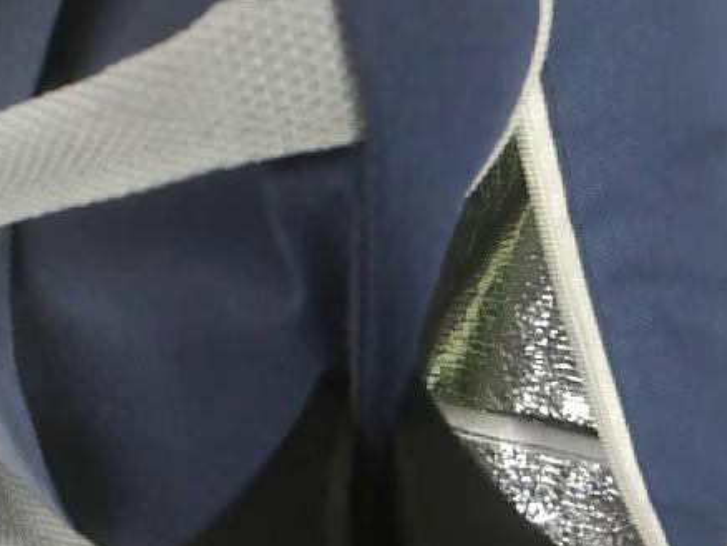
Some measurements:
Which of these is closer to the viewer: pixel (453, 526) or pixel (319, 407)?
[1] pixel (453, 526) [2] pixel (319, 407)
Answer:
1
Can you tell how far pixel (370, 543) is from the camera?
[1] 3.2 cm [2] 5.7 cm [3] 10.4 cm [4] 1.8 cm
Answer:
3
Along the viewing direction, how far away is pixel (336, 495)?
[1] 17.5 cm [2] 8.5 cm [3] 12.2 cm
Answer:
2
